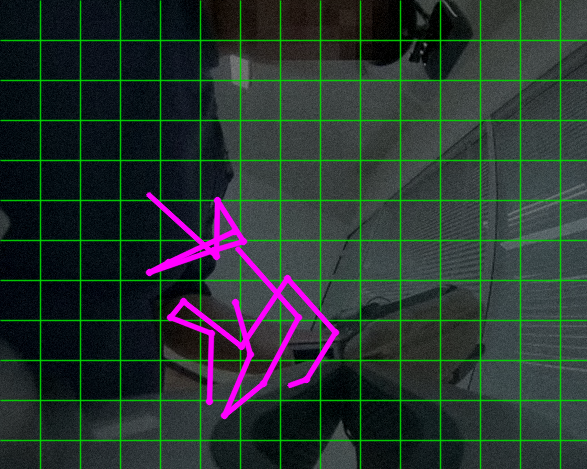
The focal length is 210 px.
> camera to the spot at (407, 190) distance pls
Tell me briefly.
Roughly 4.4 ft from the viewpoint.
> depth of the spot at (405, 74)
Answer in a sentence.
Its depth is about 4.9 ft.
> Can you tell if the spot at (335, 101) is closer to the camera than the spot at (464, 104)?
nope
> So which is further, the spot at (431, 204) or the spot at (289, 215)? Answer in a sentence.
The more distant is the spot at (289, 215).
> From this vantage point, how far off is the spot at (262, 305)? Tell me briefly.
About 7.7 ft.
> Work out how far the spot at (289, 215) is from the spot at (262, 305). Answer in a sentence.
I'd say 3.8 ft.
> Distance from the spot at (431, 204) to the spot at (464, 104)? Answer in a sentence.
The distance is about 2.4 ft.
